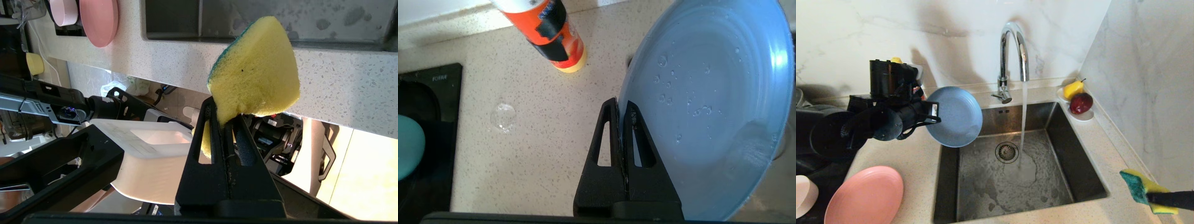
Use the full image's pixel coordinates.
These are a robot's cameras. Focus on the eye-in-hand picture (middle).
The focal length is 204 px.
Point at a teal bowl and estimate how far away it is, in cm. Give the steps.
Pixel: (407, 149)
Endpoints: (411, 118), (411, 172)
Span in pixels = 172 - 118 = 54 px
Physical span ≈ 8.6 cm
Distance = focal length · physical span / span in pixels = 204 · 8.6 / 54 = 32.5 cm
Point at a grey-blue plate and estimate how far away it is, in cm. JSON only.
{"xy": [705, 102], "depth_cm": 18.0}
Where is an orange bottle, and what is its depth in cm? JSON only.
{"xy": [550, 34], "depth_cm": 20.5}
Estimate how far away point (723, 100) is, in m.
0.189
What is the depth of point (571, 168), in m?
0.280
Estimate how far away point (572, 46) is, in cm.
25.1
